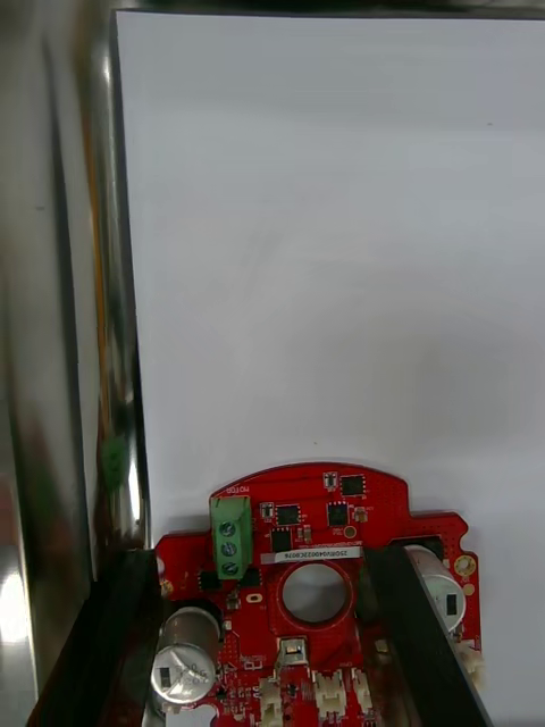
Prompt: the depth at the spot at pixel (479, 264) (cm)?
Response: 11.3 centimeters.

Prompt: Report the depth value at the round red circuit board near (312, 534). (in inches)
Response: 4.8 inches.

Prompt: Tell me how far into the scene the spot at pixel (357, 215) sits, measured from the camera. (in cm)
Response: 10.9 centimeters.

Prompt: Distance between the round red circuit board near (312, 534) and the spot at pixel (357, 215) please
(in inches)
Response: 3.4 inches.

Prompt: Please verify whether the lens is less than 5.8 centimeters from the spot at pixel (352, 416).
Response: No.

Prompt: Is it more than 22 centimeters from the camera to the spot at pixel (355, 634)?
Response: No.

